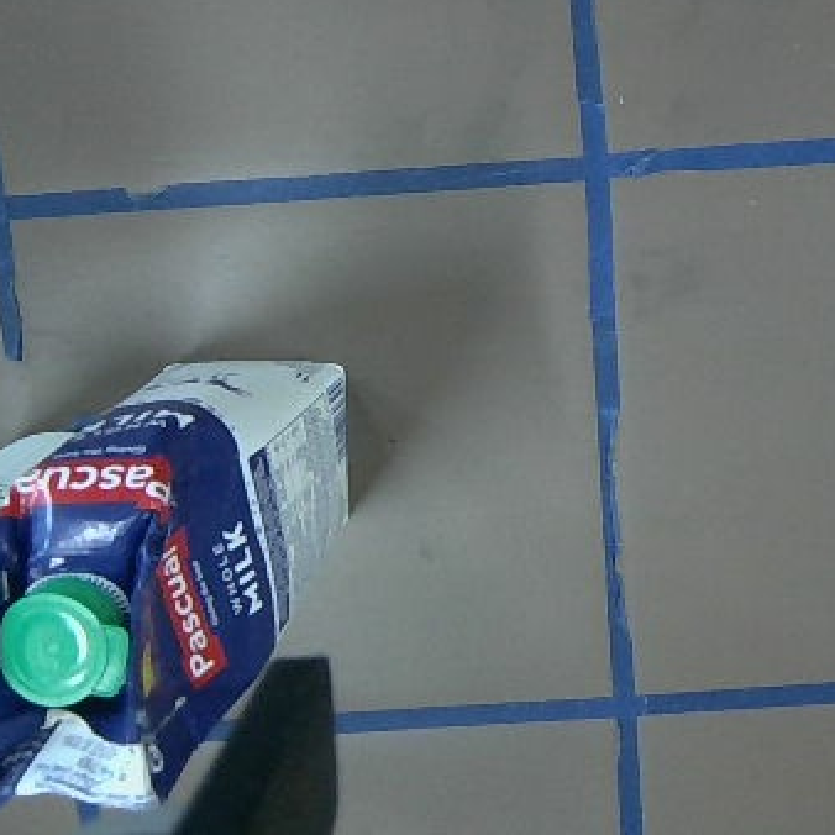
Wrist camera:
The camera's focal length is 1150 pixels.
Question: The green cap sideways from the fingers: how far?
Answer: Best guess: 147 millimetres to the left.

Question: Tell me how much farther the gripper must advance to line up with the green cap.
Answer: Roughly 126 millimetres ahead of the tips.

